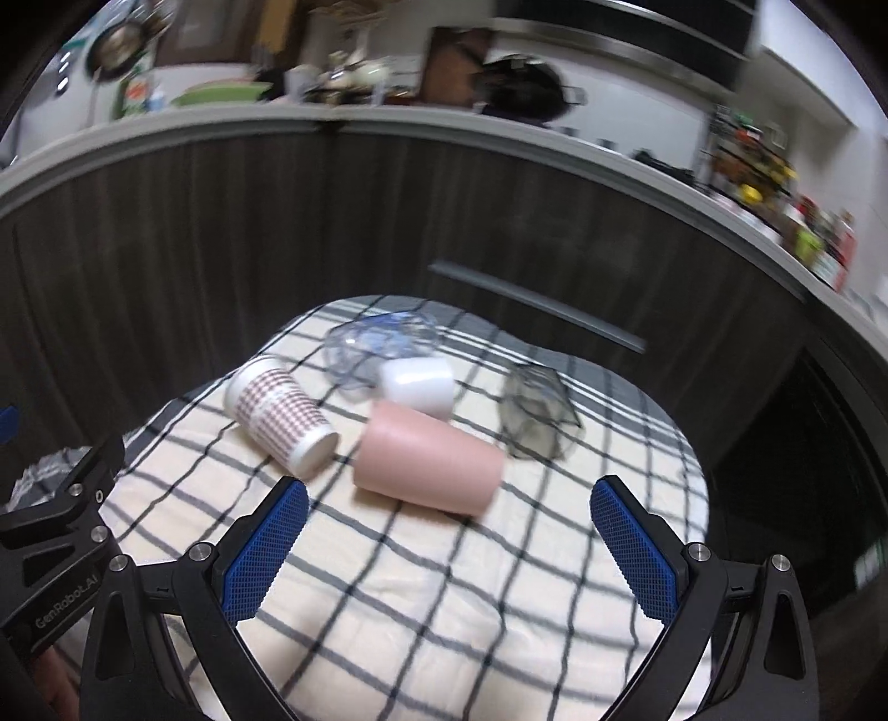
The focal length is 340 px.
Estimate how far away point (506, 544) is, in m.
0.256
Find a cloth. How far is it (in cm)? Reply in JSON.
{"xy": [395, 609], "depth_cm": 19.7}
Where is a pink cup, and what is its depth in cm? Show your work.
Position in the image: (417, 459)
Edges: (362, 440), (498, 485)
Apparent size = √((498 - 362)² + (485 - 440)²) = 143 px
Actual size ≈ 10.4 cm
Depth = focal length · actual size / apparent size = 340 · 10.4 / 143 = 24.7 cm
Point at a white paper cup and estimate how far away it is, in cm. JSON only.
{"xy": [263, 396], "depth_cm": 24.6}
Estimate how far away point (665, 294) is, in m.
0.661
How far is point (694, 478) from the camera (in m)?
0.343
